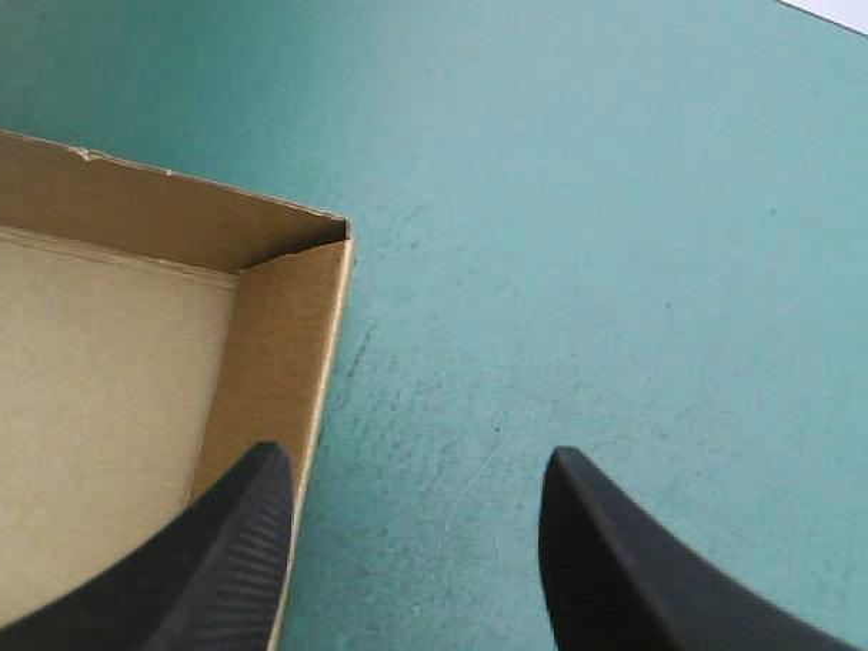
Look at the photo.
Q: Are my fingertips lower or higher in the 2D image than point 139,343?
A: Lower
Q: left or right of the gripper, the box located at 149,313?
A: Left
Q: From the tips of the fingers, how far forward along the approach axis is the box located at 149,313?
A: 0.21 m
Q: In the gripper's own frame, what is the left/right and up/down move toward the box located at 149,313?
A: 0.13 m to the left, 0.05 m down
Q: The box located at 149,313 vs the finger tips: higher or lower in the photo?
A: Higher
